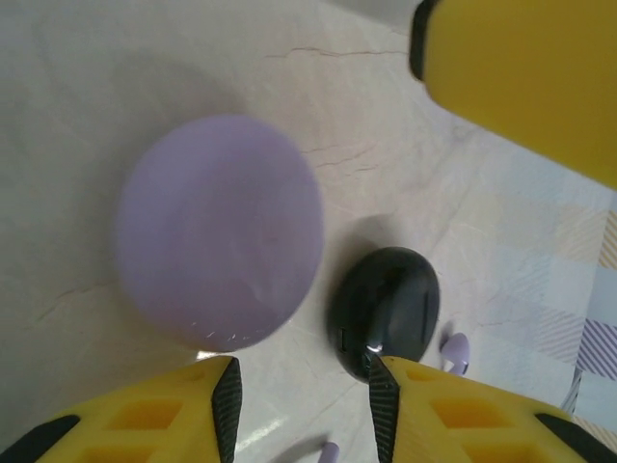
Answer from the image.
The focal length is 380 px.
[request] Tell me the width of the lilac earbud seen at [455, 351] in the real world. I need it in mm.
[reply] 15 millimetres
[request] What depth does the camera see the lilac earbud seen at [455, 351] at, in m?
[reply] 0.205 metres
